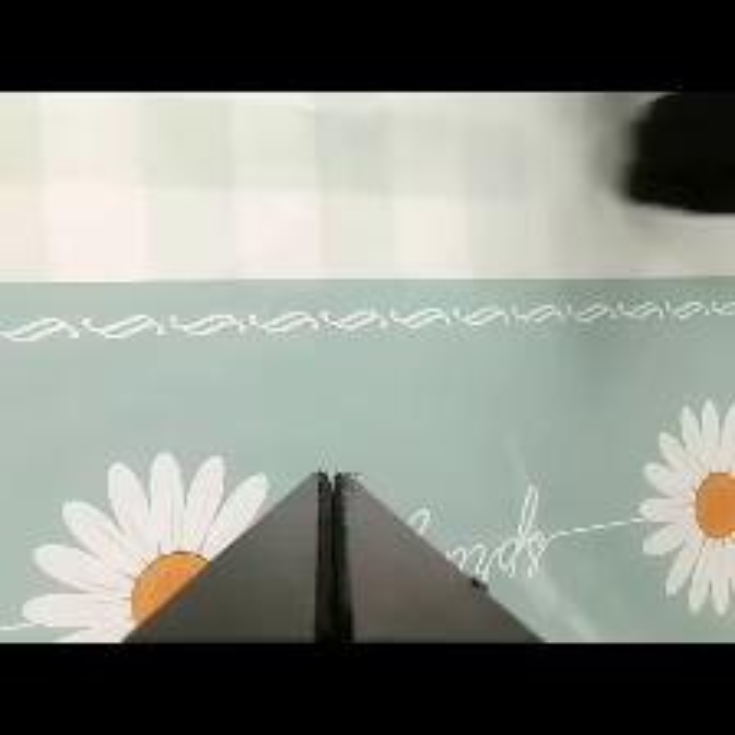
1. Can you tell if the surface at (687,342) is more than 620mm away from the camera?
Nope
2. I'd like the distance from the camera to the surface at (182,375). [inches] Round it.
13in
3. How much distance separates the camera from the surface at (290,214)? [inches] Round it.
14in
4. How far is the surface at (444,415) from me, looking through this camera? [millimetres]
376mm
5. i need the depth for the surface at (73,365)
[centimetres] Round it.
31cm
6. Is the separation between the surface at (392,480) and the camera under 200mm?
Nope
